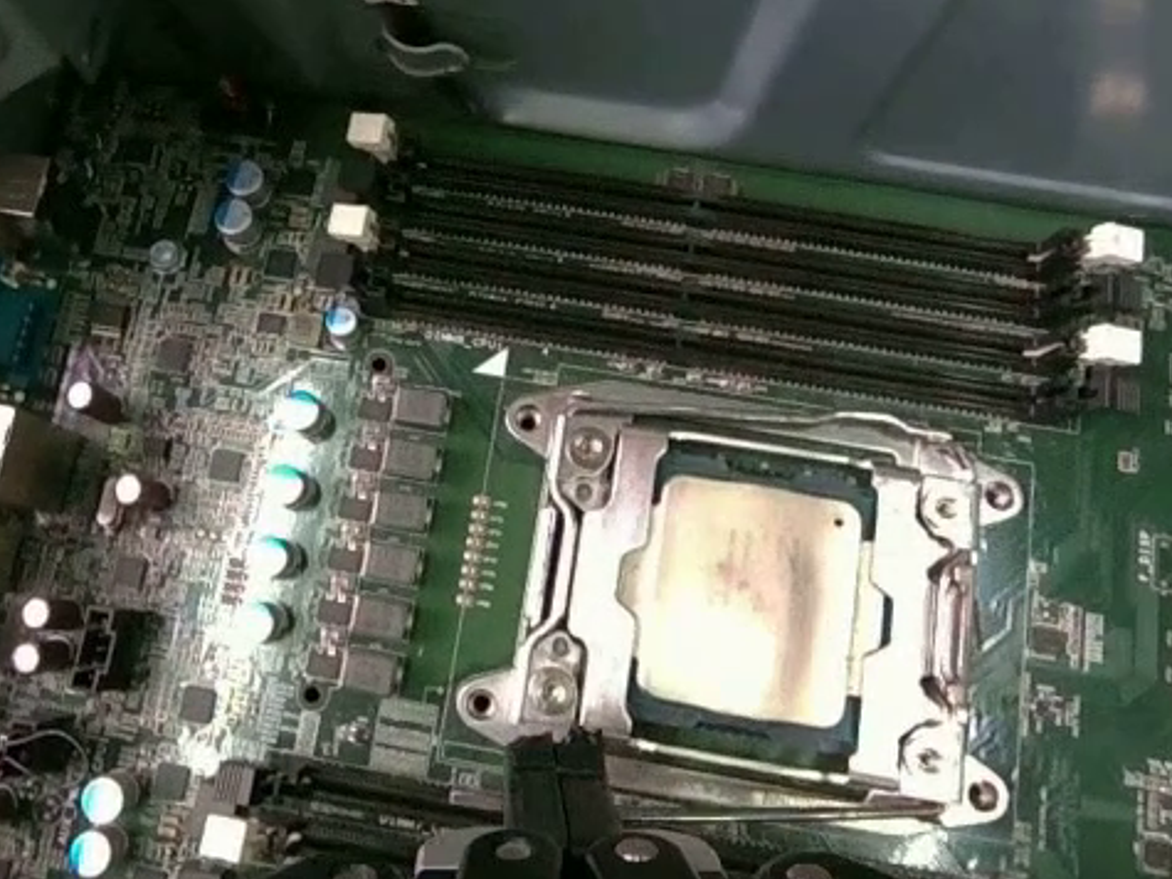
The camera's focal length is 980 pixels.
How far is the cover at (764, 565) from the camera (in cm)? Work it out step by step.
Real size ≈ 6.6 cm
Edges: (729, 764), (790, 421)
Size in the image = √((790 − 729)² + (764 − 421)²) = 348 px
Depth = focal length × real size / size in the image = 980 × 6.6 / 348 = 18.6 cm
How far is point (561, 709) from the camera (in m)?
0.180
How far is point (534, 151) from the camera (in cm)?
21.2
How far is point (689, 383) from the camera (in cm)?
19.9
